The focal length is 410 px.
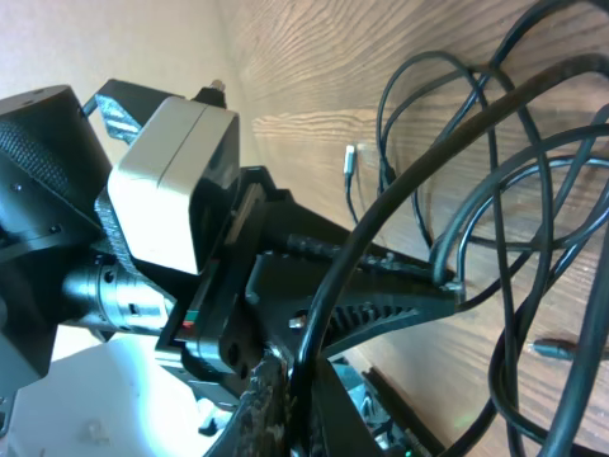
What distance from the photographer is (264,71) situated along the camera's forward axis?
646 mm

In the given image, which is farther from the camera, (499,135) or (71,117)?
(499,135)

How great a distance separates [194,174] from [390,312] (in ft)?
0.321

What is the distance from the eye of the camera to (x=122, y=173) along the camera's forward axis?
11.2cm

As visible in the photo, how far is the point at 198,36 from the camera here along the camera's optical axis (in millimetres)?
805

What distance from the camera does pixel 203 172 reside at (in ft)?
0.383

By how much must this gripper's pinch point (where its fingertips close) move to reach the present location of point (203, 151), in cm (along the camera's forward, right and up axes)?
(2.5, -3.0, 5.7)

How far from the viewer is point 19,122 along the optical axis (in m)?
0.158

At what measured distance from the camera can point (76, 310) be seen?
20.4cm

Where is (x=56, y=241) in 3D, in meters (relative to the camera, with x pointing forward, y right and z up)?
(0.184, -0.111, -0.006)

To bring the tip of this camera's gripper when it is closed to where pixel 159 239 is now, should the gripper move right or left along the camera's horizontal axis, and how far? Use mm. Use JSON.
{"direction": "left", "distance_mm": 48}

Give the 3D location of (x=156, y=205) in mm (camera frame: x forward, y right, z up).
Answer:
(117, -42, 7)

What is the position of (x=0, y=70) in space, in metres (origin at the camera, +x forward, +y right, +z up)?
(0.709, -0.526, 0.274)

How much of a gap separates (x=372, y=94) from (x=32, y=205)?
27.5cm

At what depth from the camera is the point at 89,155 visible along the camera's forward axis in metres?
0.182

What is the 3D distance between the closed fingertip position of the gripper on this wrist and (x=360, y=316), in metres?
0.082

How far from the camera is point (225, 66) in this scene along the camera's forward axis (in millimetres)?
833

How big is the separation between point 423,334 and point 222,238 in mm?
292

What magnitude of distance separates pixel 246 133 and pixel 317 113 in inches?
16.08

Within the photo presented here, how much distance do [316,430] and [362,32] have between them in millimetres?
343

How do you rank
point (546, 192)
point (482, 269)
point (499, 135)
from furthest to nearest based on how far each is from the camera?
point (482, 269) → point (499, 135) → point (546, 192)

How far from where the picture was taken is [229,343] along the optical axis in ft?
0.487

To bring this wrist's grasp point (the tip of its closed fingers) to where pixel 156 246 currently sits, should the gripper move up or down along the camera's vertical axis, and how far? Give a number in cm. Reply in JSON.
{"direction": "up", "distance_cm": 2.8}

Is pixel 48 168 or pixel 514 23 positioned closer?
pixel 48 168

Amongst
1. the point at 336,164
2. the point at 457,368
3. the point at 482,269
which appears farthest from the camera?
the point at 336,164

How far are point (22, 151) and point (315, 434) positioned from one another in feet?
0.533

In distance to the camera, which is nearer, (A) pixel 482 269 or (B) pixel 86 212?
(B) pixel 86 212
